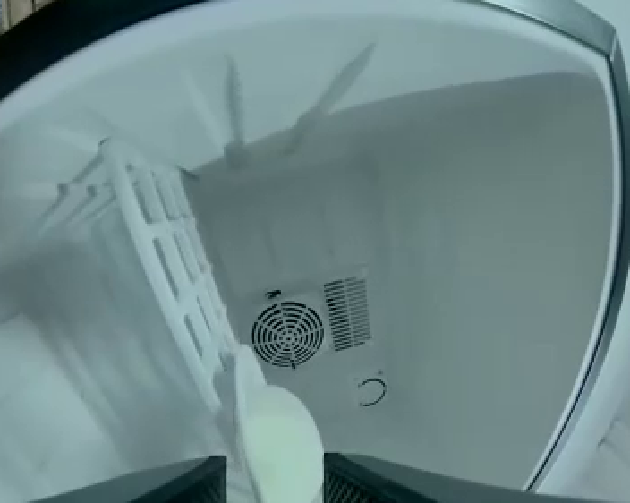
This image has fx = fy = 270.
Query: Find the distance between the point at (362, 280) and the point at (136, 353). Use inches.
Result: The distance is about 10.4 inches.
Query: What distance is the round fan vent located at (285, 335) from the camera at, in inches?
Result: 10.7 inches from the camera.
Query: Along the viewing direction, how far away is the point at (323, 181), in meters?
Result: Roughly 0.265 meters from the viewpoint.
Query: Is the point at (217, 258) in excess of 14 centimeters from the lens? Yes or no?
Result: yes
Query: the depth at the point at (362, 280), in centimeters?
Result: Somewhere near 29.1 centimeters.
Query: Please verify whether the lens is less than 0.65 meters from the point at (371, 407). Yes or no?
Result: yes
